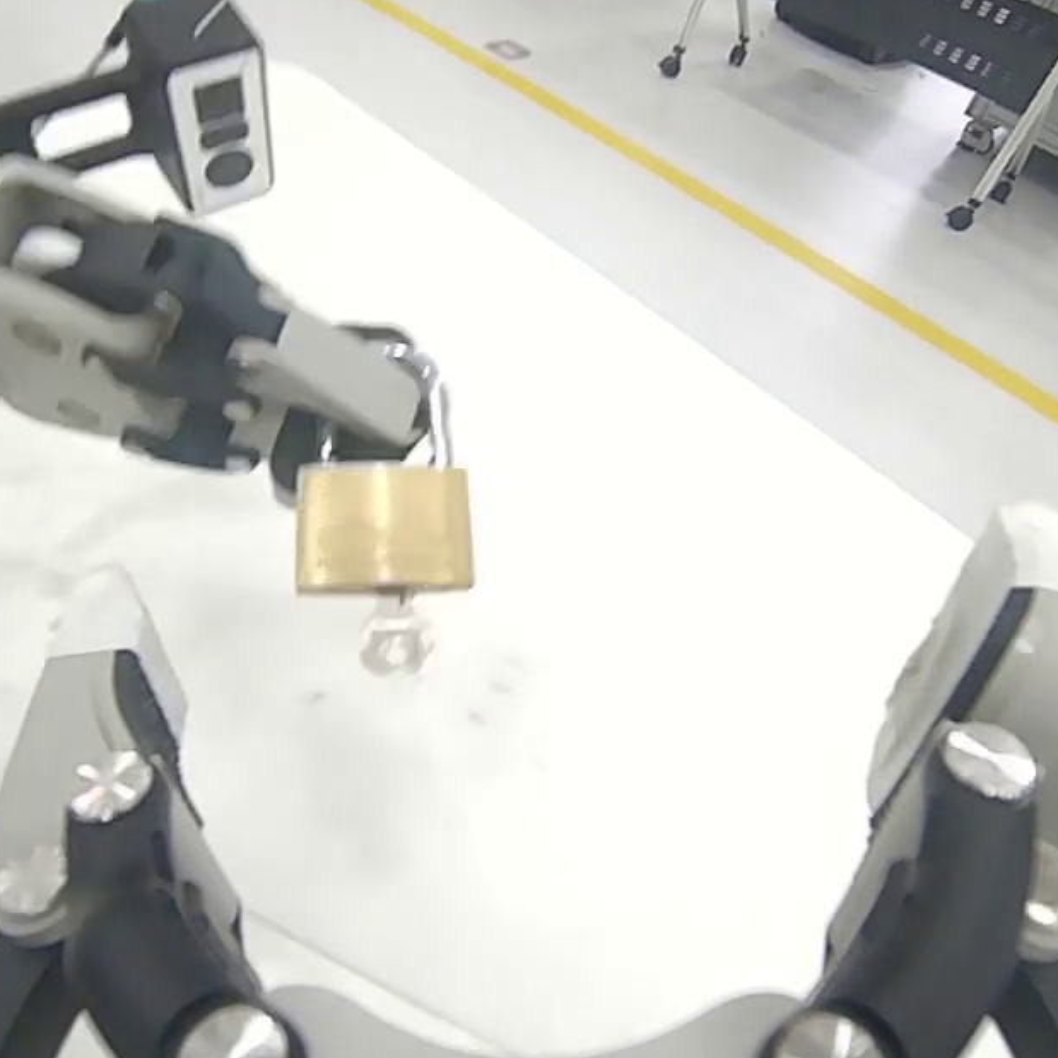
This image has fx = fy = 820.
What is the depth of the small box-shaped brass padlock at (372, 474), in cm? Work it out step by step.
Real size ≈ 4.2 cm
Edge pixels: (299, 474), (465, 474)
Apparent size = 465 − 299 = 166 px
Depth = focal length × real size ÷ apparent size = 820 × 4.2 ÷ 166 = 20.7 cm
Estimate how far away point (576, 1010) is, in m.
0.268
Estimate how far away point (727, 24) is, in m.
3.295
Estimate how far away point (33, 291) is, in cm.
18.5
